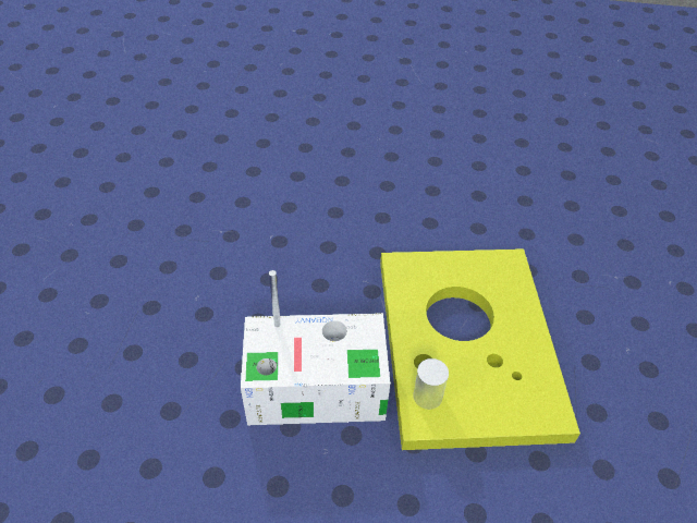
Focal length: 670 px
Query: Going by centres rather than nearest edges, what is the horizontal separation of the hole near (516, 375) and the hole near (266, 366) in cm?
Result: 16.3 cm
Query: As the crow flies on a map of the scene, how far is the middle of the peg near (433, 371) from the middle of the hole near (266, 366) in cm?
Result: 10.2 cm
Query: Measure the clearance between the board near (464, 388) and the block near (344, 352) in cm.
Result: 0.8 cm
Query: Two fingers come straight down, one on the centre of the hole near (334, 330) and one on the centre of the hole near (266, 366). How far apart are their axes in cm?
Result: 4.9 cm
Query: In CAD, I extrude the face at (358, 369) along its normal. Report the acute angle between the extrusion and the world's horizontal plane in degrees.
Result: 90 degrees
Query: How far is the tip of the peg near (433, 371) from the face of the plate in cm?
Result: 3.0 cm
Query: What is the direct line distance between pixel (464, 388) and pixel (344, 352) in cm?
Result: 8.6 cm
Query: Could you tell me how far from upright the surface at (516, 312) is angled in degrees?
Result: 90 degrees
